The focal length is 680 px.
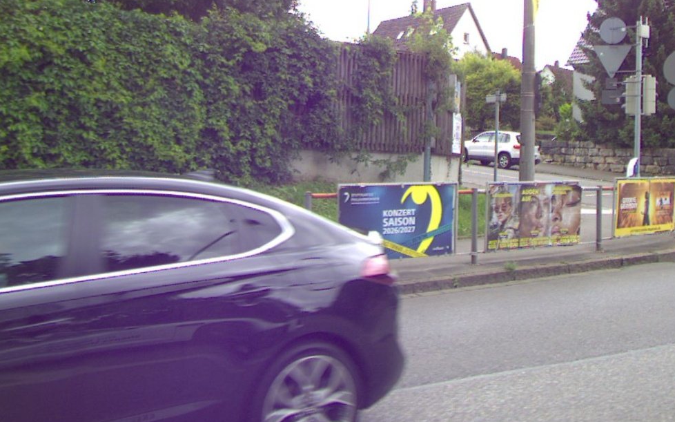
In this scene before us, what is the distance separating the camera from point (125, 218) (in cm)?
326

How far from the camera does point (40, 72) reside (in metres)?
9.54

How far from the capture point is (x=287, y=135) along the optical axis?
12.3m

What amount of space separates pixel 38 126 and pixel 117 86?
130cm

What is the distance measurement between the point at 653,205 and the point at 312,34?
6503mm

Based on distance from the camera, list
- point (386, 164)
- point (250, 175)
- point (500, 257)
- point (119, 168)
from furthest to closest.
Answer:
point (386, 164), point (250, 175), point (119, 168), point (500, 257)

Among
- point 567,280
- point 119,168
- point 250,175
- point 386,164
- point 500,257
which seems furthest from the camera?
point 386,164

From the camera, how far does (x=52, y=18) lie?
31.8ft

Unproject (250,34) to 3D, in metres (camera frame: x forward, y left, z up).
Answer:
(11.62, 1.52, 2.97)

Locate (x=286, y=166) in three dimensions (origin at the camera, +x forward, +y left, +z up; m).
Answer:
(12.74, 0.97, 0.81)

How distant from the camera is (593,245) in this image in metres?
10.5

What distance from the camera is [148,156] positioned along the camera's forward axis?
1055cm

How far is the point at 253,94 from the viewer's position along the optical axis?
12.1 metres

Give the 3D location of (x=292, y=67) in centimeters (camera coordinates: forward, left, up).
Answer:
(1224, 82, 253)

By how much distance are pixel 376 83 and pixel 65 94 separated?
6.14 meters

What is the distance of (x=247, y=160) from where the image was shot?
11.8 metres

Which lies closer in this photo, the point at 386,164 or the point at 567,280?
the point at 567,280

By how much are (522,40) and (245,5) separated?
5.87m

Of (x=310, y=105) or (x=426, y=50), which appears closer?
(x=310, y=105)

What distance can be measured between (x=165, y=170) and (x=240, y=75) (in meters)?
2.19

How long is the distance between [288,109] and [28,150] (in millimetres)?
4685

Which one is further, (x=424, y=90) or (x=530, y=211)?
(x=424, y=90)

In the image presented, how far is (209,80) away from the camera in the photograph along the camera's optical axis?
1132cm
